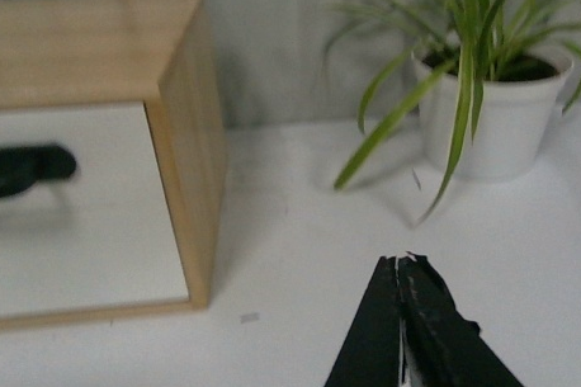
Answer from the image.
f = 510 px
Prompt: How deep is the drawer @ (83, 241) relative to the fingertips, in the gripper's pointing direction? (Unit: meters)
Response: 0.217 meters

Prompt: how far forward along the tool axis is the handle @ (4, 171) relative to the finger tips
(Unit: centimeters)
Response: 19.1 centimeters

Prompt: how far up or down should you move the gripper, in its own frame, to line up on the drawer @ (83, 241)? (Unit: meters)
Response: 0.177 meters down

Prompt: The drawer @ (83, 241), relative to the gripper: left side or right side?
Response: Left

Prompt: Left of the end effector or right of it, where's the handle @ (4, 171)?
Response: Left

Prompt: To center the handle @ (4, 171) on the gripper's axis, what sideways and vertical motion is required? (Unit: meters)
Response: 0.216 meters left and 0.099 meters down

